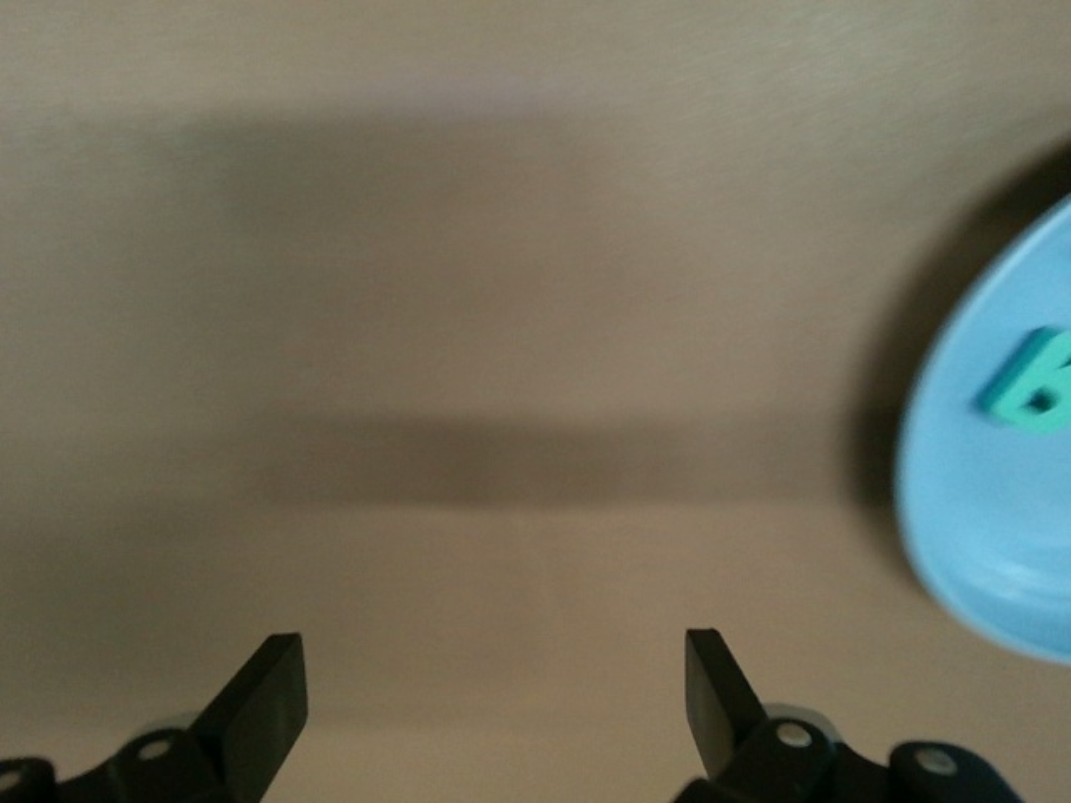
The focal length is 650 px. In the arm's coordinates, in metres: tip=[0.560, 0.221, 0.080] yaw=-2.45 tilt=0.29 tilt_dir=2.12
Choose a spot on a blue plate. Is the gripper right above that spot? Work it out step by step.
Blue plate: pixel (983, 460)
Spot straight below the gripper: (516, 477)
Offset right in the image ≈ 0.167 m
Offset up in the image ≈ 0.010 m
Image right, in the arm's axes = (cos(yaw), sin(yaw)) = (cos(-2.45), sin(-2.45)) = (-0.770, -0.638)
Image up, in the arm's axes = (-sin(yaw), cos(yaw)) = (0.638, -0.770)
Move = offset right × image right + offset up × image up = 0.167 × (-0.770, -0.638) + 0.010 × (0.638, -0.770) = (-0.122, -0.114) m
Target = tip + move = (0.560, 0.221) + (-0.122, -0.114) = (0.438, 0.107) m
Distance to move = √((-0.122)² + (-0.114)²) = 0.167 m
Lined up (within 0.02 m)? 0.167 ≥ 0.02, so no
